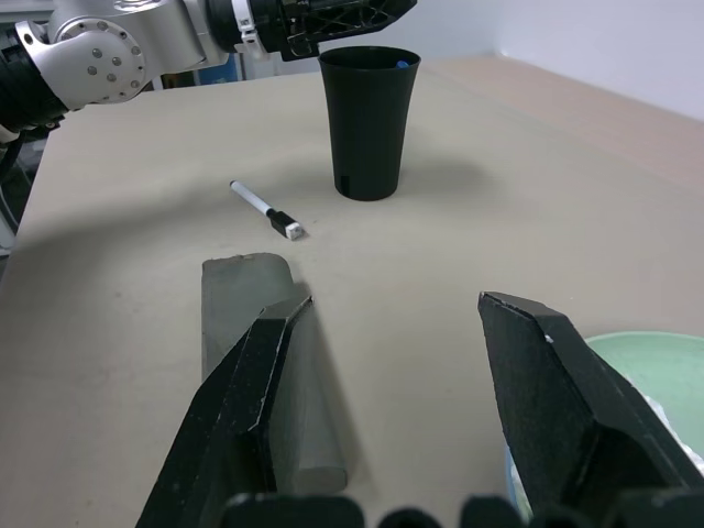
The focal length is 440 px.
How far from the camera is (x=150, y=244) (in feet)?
1.106

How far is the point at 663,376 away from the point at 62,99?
15.54 inches

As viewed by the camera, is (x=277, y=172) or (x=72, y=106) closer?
(x=72, y=106)

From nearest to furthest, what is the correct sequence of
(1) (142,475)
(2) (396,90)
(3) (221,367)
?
1. (3) (221,367)
2. (1) (142,475)
3. (2) (396,90)

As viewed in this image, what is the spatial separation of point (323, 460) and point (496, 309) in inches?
4.53

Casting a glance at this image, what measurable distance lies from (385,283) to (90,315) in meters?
0.194

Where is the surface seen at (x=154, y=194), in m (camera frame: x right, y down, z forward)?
(-0.176, -0.064, 0.399)

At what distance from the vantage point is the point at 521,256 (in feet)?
1.040

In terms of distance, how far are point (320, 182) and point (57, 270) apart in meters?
0.227

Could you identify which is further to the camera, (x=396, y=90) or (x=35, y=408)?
(x=396, y=90)

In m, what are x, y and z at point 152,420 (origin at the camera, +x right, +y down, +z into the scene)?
(-0.097, 0.080, 0.216)

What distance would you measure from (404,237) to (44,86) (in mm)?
264

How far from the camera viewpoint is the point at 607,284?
29.4 centimetres

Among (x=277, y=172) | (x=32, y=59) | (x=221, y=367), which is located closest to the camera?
(x=221, y=367)

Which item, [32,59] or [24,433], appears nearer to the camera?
[24,433]

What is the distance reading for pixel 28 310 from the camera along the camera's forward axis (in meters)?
0.281

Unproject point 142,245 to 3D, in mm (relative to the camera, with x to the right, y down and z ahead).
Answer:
(-158, -13, 336)

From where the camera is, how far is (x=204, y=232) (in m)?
0.348

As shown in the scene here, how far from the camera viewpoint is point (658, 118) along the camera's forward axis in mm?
554

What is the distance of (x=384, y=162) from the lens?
0.364 metres

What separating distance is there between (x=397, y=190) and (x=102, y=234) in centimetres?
25.4

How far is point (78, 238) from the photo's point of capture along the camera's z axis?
1.137 feet

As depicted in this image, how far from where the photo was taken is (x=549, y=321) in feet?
0.249
